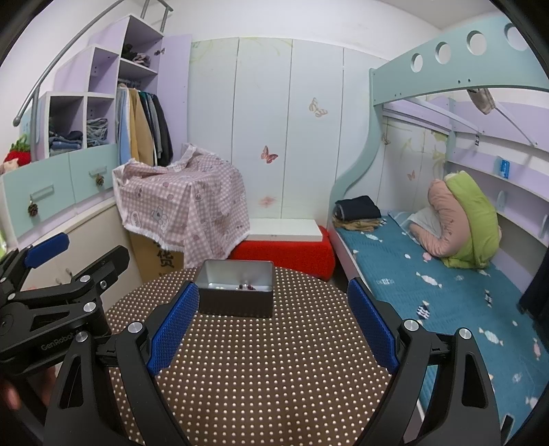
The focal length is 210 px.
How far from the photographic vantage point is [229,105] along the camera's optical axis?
1.359m

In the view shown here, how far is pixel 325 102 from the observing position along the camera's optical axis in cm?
133.8

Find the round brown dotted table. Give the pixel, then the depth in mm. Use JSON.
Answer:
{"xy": [267, 360], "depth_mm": 286}

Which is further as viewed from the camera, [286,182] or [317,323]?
[286,182]

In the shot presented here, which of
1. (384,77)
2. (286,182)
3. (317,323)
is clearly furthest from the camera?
(286,182)

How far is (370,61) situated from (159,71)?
164.0 centimetres

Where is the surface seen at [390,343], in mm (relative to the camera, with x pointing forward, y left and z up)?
(62, -45, -43)

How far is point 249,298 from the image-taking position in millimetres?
354

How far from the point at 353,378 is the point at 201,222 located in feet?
2.767

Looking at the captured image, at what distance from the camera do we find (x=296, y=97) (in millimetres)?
1332

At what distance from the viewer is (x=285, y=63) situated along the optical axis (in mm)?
1220

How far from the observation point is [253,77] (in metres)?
1.270

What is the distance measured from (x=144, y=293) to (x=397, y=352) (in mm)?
491

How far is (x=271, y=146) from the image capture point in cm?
149.2

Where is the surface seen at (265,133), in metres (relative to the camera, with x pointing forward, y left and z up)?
(1.453, 0.038, 0.698)

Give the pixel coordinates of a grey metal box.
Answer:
(236,287)

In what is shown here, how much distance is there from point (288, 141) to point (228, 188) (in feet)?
1.965

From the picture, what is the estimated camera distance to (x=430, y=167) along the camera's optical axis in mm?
1463

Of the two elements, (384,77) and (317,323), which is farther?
(384,77)
